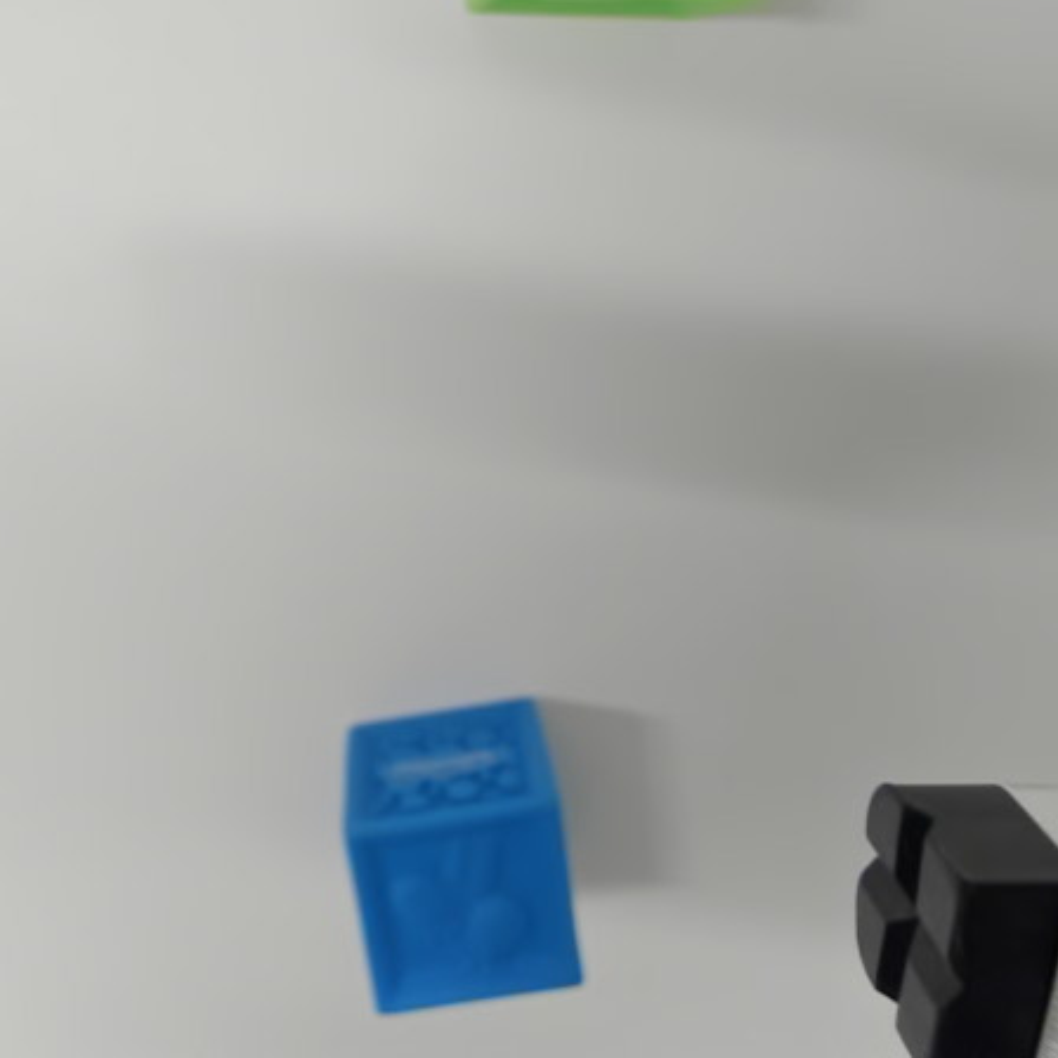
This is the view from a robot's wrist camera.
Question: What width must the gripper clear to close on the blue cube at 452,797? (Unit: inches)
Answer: Around 2.0 in, I'd say.

